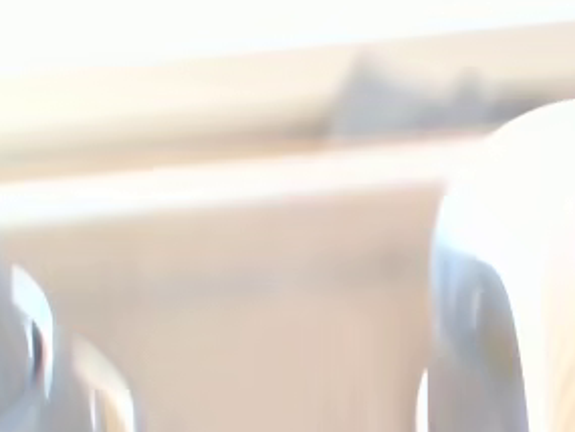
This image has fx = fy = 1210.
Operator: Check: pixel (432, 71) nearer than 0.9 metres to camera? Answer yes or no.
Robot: yes
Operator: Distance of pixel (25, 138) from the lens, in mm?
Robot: ~417 millimetres
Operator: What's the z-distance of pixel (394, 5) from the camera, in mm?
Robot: ~425 millimetres
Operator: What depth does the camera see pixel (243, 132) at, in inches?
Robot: ~16.3 inches
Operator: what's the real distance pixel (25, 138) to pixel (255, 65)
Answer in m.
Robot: ~0.080 metres
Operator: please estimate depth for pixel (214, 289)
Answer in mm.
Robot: ~268 millimetres
